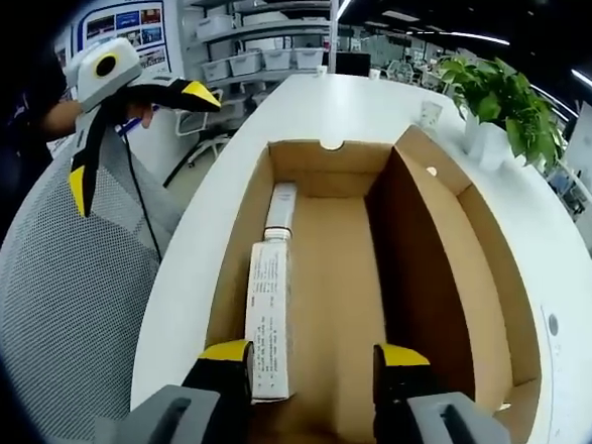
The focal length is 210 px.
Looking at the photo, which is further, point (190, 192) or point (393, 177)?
point (190, 192)

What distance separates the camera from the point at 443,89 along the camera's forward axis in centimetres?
380.7

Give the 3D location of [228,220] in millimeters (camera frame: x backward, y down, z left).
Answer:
(-280, -3, 92)

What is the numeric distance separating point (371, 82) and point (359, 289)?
4.329 ft

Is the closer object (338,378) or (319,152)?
(338,378)

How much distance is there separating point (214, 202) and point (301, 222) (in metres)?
0.142

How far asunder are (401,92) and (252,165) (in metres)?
1.035

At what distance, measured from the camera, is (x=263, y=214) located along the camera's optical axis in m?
0.228

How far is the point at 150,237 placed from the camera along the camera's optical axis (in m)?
0.255

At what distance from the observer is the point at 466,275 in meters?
0.121

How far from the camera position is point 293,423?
116mm

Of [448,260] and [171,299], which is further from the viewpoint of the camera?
[171,299]

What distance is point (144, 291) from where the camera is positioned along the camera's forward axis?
226 mm

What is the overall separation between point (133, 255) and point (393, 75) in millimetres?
6155

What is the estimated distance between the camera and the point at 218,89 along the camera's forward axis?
194.3 cm

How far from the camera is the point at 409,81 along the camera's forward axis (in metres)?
4.229

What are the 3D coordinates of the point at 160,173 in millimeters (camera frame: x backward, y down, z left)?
(-1671, -487, 1264)
